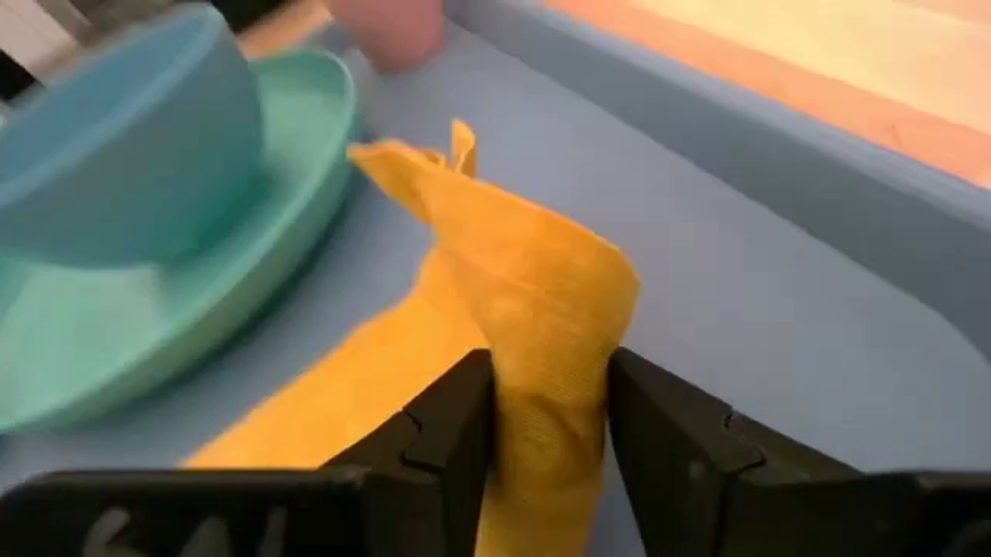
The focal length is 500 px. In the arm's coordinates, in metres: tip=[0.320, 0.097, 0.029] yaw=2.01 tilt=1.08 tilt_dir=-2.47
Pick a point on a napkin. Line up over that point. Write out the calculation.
Napkin: at (533, 294)
Where the gripper would land: (546, 366)
Gap right in the image ≈ 0.005 m (measured in the arm's xy plane; from this camera angle, the point appears left of the landing spot)
Gap up in the image ≈ 0.002 m
Image right, in the arm's axes = (cos(yaw), sin(yaw)) = (cos(2.01), sin(2.01)) = (-0.425, 0.905)
Image up, in the arm's axes = (-sin(yaw), cos(yaw)) = (-0.905, -0.425)
Move = gap right × image right + gap up × image up = 0.005 × (-0.425, 0.905) + 0.002 × (-0.905, -0.425) = (-0.004, 0.004) m
Goal = tip + move = (0.320, 0.097) + (-0.004, 0.004) = (0.316, 0.101) m
Length of the move = √((-0.004)² + 0.004²) = 0.006 m
Lined up already (within 0.02 m)? 0.006 < 0.02, so yes
